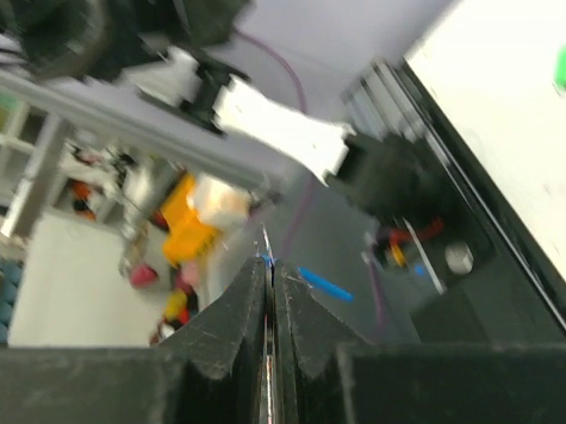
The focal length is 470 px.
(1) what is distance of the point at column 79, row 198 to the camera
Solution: 3.00 m.
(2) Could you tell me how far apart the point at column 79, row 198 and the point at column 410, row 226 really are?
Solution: 2.85 m.
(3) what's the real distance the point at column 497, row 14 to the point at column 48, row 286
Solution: 2.64 m.
